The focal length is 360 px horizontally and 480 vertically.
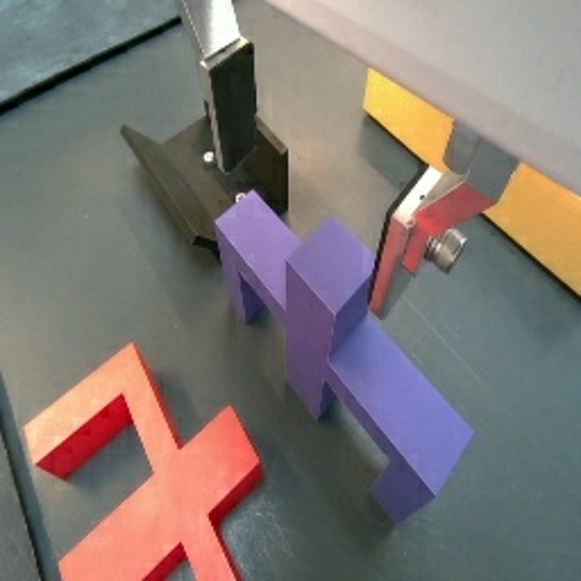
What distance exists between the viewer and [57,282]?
10.86 inches

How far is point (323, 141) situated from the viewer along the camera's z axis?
1.111 ft

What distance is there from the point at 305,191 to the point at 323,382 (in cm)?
16.0

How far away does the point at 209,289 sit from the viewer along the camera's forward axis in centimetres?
27.1

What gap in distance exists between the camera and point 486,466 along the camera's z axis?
21.5 centimetres

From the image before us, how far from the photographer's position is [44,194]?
31.6 cm

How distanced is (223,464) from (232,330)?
0.083m

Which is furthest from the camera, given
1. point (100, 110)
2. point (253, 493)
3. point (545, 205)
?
point (100, 110)

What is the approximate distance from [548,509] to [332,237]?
179mm

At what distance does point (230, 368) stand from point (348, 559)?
0.113m

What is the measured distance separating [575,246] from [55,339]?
37.4 cm

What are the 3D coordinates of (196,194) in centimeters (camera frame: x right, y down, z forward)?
(-7.5, -6.2, 30.3)

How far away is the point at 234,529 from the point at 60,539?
0.100 metres

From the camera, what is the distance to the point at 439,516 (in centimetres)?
20.4

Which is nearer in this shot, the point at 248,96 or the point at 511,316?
the point at 248,96

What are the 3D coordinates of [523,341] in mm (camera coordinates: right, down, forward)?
(170, 27, 249)

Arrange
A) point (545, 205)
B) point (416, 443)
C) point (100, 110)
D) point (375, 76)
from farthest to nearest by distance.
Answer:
1. point (100, 110)
2. point (375, 76)
3. point (545, 205)
4. point (416, 443)

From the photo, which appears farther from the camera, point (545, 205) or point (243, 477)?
point (545, 205)

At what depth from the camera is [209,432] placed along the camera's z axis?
196mm

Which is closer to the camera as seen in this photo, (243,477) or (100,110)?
(243,477)

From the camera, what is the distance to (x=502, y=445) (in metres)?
0.220

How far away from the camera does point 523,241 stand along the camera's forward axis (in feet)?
0.902

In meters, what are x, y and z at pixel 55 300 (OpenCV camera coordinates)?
(-0.175, 0.006, 0.269)
